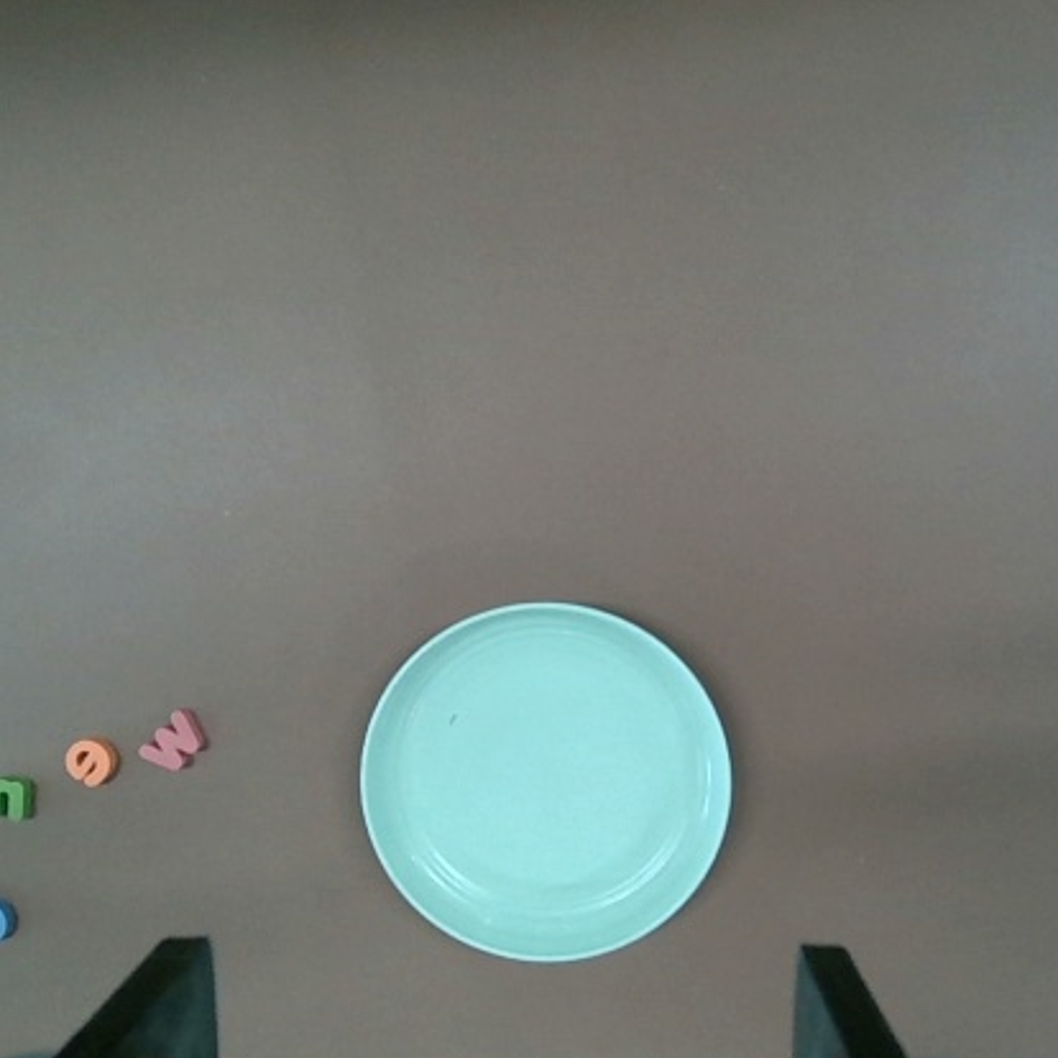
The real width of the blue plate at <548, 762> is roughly 20 cm.
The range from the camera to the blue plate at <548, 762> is 55 cm.
